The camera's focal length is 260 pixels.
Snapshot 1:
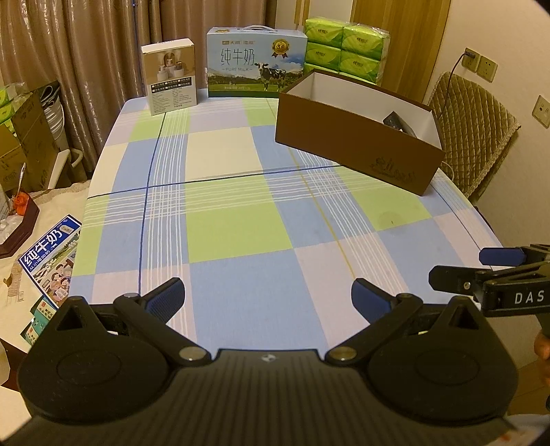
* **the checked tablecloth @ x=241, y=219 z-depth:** 39 cm
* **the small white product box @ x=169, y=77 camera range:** 55 cm
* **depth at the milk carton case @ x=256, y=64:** 62 cm
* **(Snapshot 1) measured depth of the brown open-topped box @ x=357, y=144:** 46 cm
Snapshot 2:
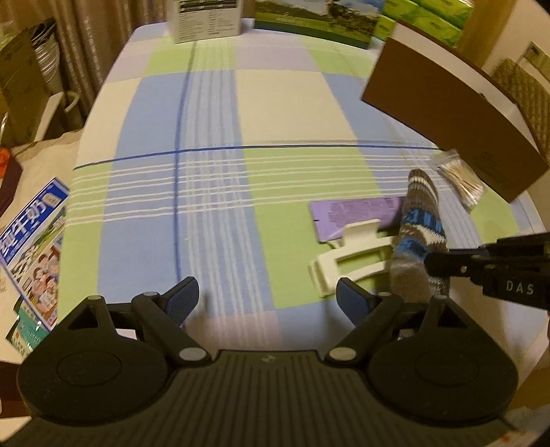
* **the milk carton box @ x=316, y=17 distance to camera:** 42 cm
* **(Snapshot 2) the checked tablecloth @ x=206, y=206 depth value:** 23 cm
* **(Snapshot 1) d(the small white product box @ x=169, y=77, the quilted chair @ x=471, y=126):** 105 cm
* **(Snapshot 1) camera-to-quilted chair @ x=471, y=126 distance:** 71 cm
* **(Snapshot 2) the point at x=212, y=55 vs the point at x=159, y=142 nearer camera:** The point at x=159, y=142
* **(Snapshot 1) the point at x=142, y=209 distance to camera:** 39 cm
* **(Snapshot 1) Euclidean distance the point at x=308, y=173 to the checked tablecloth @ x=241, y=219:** 17 cm
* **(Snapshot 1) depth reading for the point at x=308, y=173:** 48 cm
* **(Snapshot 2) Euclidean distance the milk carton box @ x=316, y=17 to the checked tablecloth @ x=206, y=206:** 49 cm
